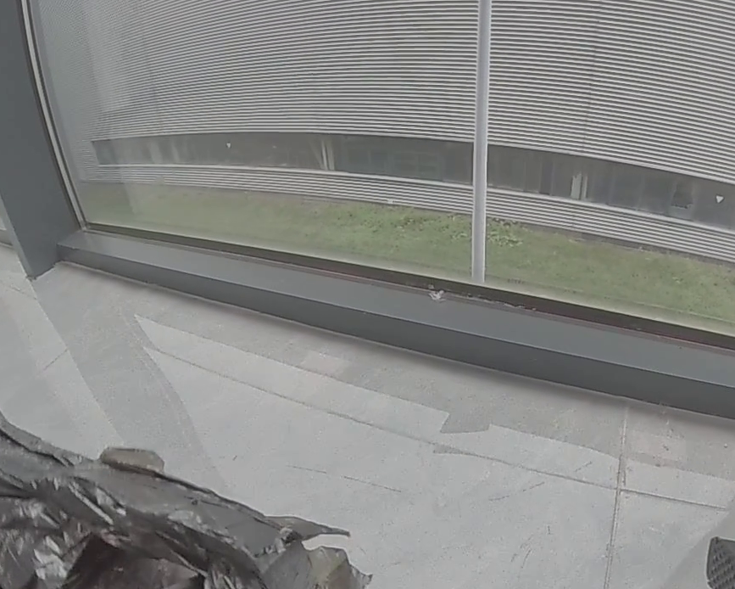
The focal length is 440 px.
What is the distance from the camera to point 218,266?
0.722 m

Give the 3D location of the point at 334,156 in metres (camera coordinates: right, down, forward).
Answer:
(-0.046, -0.174, 0.565)

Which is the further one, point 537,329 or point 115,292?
point 115,292

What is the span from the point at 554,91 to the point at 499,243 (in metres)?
0.185

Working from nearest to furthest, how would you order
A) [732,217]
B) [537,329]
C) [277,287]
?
1. [732,217]
2. [537,329]
3. [277,287]

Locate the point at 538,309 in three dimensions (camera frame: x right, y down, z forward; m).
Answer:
(0.208, 0.017, 0.512)

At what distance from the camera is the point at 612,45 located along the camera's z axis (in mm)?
340

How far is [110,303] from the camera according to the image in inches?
30.37

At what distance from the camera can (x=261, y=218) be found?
68.6cm

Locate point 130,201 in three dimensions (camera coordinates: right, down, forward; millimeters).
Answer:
(-468, -180, 848)

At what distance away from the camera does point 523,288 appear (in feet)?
1.692

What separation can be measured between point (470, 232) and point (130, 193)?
2.226ft

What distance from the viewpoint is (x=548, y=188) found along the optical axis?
1.450 feet

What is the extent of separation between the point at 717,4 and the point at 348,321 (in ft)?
1.758

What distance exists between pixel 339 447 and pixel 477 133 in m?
0.360

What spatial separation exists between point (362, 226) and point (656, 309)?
0.390 meters

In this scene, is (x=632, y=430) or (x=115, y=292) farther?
(x=115, y=292)

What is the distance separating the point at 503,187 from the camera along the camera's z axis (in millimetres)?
468

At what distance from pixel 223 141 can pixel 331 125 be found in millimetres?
199

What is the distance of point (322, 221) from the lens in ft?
2.066

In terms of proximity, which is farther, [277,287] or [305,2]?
[277,287]

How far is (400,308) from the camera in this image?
552 millimetres

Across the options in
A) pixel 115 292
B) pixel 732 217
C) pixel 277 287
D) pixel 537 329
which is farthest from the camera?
pixel 115 292
